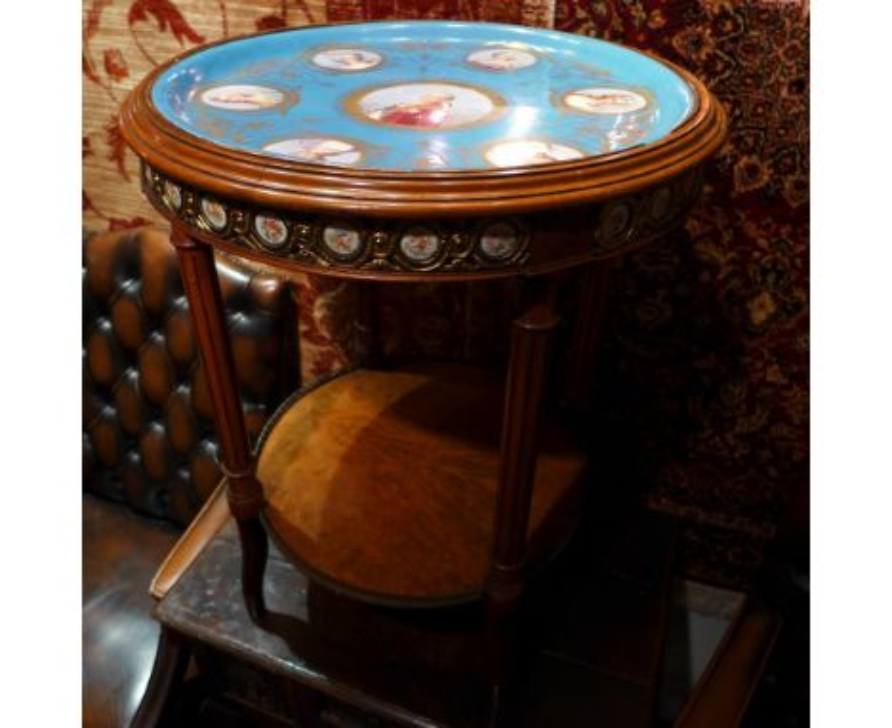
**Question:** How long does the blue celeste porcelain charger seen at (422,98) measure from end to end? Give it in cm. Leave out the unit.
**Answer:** 54.6

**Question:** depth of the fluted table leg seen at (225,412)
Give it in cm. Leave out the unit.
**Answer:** 124.2

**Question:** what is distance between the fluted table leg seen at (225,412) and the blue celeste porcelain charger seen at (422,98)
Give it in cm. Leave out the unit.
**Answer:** 39.8

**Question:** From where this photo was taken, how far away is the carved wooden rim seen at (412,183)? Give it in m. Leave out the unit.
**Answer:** 0.928

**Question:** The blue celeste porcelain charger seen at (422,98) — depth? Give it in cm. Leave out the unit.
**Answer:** 114.6

